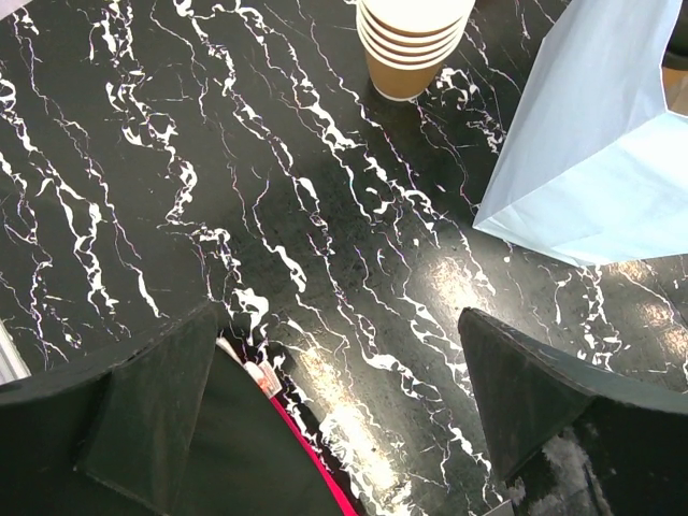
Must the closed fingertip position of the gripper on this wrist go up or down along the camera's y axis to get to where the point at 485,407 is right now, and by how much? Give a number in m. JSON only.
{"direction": "down", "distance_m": 0.024}

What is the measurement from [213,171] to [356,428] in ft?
0.974

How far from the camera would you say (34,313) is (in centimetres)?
43.2

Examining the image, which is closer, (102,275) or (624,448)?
(624,448)

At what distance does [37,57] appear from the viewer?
17.71 inches

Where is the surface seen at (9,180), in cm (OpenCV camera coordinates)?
(-35.9, -8.7, 44.2)

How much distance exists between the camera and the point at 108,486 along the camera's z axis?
0.080 metres

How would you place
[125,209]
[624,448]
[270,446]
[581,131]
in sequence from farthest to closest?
[125,209]
[270,446]
[581,131]
[624,448]

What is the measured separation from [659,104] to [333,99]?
1.075 ft

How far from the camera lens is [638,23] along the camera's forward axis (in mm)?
183

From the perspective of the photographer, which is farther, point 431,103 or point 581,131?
point 431,103

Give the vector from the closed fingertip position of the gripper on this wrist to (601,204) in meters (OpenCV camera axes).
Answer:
(0.148, -0.052, 0.088)

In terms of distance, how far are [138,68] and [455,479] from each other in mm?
533

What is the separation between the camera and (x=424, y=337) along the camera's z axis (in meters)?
0.412

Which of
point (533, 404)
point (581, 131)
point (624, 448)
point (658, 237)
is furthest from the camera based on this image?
point (658, 237)

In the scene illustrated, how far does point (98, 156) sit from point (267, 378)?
11.67 inches

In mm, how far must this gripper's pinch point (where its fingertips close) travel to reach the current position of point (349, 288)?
269

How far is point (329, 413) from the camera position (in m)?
0.411

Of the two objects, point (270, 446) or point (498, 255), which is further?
point (498, 255)

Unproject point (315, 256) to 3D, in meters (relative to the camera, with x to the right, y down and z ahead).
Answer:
(-0.030, -0.006, 0.422)

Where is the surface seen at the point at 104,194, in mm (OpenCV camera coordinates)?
(-253, -71, 436)

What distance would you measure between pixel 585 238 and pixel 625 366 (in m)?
0.183

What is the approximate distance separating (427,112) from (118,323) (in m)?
0.382

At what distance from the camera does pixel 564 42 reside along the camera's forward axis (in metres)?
0.307

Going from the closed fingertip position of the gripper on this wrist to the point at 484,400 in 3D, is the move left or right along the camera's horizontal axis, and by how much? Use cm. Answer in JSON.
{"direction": "right", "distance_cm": 4.3}

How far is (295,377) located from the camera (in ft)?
1.362

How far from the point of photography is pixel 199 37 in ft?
1.453
